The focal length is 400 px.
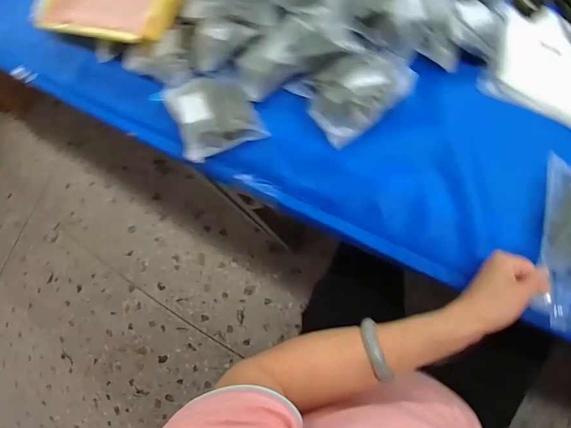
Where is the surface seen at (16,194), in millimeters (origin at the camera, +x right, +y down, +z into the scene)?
(-1201, -49, 1504)

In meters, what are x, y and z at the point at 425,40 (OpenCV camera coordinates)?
(0.184, -0.209, 0.448)

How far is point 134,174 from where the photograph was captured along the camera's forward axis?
1409 millimetres

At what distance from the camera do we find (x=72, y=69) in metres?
0.60

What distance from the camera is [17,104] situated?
147.3 centimetres

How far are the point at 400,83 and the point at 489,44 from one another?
0.13m

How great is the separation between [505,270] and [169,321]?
43.25 inches

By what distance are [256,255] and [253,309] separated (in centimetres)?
17.0

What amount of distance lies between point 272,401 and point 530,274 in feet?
0.90

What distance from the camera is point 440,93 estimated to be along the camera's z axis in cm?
45.4

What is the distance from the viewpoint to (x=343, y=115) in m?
0.44

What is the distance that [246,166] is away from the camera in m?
0.48

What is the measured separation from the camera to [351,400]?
0.35 m

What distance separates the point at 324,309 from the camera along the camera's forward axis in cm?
65.7

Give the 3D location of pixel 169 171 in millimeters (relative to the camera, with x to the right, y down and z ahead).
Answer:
(-413, -148, 1374)

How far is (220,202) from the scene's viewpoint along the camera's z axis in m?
1.32
